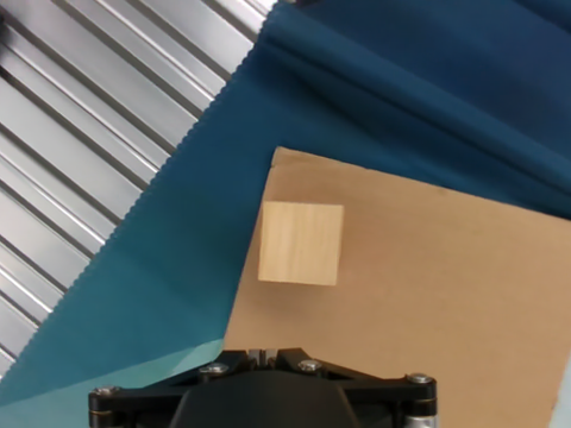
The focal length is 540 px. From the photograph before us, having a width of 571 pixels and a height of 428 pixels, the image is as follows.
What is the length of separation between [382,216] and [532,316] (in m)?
0.15

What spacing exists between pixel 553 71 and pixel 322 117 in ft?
0.63

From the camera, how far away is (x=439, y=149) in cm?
45.3

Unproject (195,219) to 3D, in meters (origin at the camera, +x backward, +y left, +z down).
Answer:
(-0.468, 0.079, 0.005)

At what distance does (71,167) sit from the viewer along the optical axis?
47.0 cm

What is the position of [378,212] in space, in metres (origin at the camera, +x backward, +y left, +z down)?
(-0.458, -0.079, -0.001)

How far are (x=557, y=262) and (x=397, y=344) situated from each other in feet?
0.49

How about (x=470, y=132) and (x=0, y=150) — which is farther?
(x=0, y=150)

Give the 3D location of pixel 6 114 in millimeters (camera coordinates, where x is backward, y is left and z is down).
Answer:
(-469, 246, -88)

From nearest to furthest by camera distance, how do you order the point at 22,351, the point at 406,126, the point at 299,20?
the point at 299,20 < the point at 406,126 < the point at 22,351

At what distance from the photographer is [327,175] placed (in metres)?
0.46

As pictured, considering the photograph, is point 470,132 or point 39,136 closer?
point 470,132

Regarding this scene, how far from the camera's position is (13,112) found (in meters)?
0.47

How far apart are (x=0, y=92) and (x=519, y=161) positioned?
44.1cm

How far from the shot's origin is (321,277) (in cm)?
40.3

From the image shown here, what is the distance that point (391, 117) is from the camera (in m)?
0.45

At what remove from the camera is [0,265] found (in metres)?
0.48

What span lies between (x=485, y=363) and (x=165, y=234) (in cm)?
29.6

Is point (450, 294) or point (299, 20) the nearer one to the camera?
point (299, 20)

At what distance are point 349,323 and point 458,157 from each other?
167mm

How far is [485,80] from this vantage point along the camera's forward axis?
1.493 ft

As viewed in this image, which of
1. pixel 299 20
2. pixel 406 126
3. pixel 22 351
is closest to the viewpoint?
pixel 299 20

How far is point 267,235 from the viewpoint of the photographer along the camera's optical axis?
0.40m
